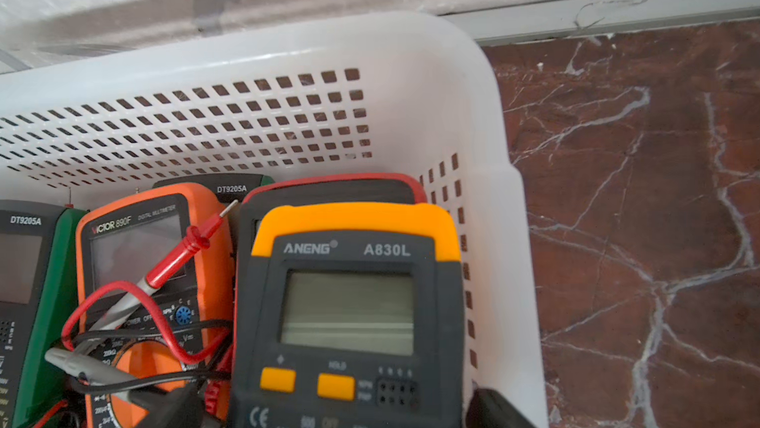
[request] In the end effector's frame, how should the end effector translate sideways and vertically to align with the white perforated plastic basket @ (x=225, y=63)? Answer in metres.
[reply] Left by 0.047 m / up by 0.075 m
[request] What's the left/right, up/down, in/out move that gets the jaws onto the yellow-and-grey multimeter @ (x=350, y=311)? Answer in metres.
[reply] Right by 0.005 m / up by 0.016 m / forward by 0.016 m
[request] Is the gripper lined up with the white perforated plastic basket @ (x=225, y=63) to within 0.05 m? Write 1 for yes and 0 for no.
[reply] 0
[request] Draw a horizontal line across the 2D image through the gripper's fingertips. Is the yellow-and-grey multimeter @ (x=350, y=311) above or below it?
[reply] Above
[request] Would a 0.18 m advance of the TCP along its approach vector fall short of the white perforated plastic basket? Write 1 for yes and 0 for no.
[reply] 0
